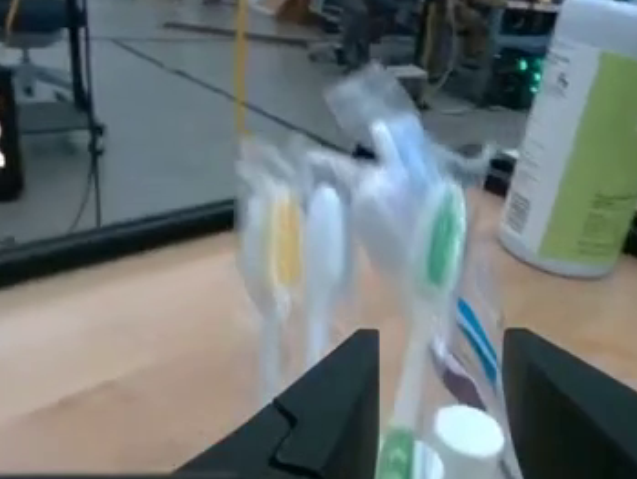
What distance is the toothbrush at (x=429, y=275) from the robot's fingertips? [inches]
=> 1.9 inches
